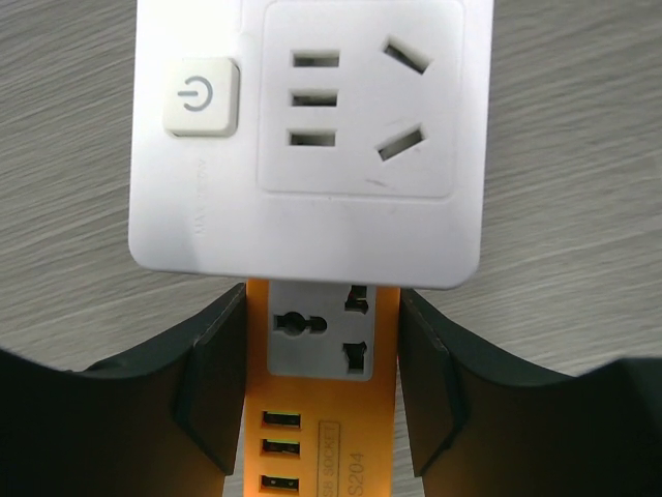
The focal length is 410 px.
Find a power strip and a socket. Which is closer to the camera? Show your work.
Power strip: at (311, 132), depth ≈ 9.0 cm
Socket: at (323, 321), depth ≈ 12.5 cm
Compare the depths: 9.0 < 12.5
Closer: power strip
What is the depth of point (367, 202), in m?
0.089
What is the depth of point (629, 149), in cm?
16.4
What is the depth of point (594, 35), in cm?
16.7
